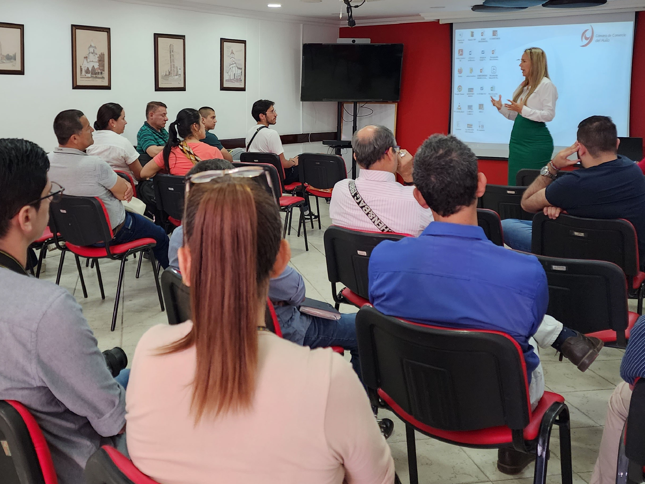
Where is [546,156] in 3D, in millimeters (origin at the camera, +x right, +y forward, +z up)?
(1927, 6025, 733)

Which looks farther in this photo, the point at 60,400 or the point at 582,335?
the point at 582,335

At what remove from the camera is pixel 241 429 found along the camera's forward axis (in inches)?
39.3

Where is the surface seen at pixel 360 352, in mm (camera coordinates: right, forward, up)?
(107, 1970, -314)

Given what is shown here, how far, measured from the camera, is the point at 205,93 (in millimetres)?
8464

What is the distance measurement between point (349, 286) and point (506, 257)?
1.31 meters

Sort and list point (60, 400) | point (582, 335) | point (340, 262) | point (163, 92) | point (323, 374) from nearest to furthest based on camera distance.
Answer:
1. point (323, 374)
2. point (60, 400)
3. point (582, 335)
4. point (340, 262)
5. point (163, 92)

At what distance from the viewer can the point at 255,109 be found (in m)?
7.94

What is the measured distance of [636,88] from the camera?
8.23m

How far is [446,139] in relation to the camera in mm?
2209

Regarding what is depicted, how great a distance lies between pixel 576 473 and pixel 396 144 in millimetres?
1746

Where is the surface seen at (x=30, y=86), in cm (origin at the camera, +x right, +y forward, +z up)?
(-289, 667, 153)

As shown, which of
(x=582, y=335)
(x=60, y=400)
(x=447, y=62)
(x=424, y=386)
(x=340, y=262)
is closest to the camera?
(x=60, y=400)

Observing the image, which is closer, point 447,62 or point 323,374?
point 323,374

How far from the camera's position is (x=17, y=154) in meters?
1.59

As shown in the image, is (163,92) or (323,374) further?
(163,92)

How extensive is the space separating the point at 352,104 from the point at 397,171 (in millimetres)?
6506

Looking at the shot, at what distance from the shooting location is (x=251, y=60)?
9028mm

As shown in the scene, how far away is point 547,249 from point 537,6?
221 inches

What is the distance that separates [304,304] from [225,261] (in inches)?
60.2

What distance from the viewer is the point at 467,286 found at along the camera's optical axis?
71.6 inches

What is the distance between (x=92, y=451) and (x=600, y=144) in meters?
2.77

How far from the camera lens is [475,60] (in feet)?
30.2
